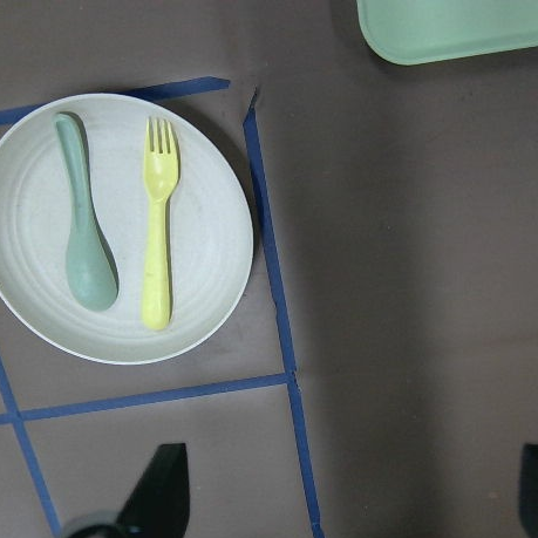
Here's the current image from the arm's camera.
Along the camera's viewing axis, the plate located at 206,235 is 43 centimeters out.
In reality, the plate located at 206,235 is 20 centimeters wide.
